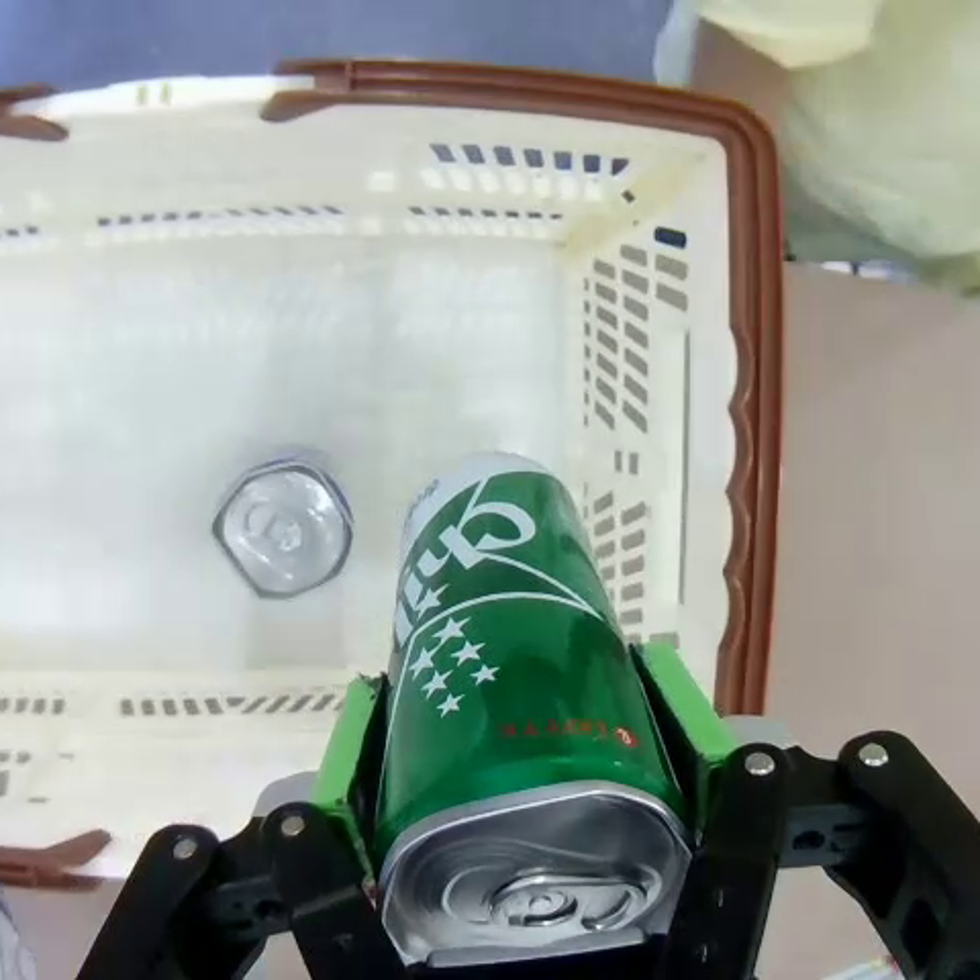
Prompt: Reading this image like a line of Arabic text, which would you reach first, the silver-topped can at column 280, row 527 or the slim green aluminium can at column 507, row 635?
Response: the slim green aluminium can

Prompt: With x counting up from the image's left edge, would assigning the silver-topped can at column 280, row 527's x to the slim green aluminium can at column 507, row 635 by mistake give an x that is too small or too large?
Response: too small

